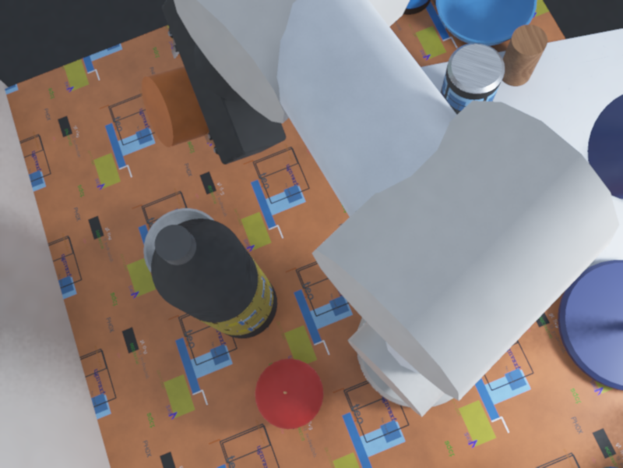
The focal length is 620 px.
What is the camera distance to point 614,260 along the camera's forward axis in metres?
0.759

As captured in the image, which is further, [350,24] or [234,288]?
[234,288]

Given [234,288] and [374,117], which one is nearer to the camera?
[374,117]

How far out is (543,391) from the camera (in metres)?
0.740

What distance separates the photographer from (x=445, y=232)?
0.290m

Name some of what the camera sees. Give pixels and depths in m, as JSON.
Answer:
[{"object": "can", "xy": [472, 76], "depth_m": 0.722}, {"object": "cylinder", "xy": [523, 54], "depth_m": 0.772}, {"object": "bottle", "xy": [212, 278], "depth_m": 0.539}]

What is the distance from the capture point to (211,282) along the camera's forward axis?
0.540 metres

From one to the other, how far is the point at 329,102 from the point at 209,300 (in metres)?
0.262

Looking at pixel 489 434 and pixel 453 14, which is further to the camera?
pixel 453 14

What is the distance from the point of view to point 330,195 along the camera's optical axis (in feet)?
2.711

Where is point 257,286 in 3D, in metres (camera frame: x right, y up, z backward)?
(-0.056, -0.054, -0.642)

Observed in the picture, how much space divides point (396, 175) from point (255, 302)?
364mm

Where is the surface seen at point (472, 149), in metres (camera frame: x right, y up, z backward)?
(0.080, 0.042, -0.308)

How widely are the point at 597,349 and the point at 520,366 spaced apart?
0.295 feet

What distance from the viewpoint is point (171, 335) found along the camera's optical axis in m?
0.792

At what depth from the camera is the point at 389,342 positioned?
0.371 meters

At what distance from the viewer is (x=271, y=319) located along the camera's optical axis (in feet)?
2.545

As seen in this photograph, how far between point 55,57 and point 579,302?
1.689 m
